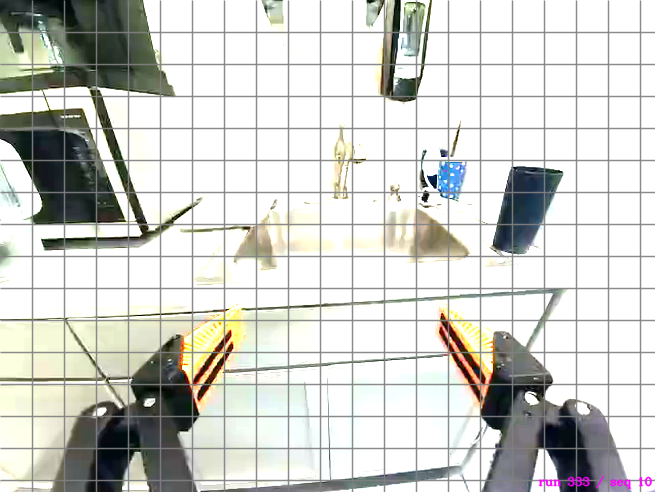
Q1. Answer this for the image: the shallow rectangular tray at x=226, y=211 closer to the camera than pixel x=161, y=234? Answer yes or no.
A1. no

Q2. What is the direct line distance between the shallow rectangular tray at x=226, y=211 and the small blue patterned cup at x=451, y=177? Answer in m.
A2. 0.729

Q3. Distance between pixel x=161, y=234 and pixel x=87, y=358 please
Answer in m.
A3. 0.309

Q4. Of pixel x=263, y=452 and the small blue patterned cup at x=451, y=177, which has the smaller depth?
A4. pixel x=263, y=452

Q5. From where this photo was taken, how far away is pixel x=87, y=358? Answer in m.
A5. 0.471

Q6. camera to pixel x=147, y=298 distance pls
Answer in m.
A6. 0.423

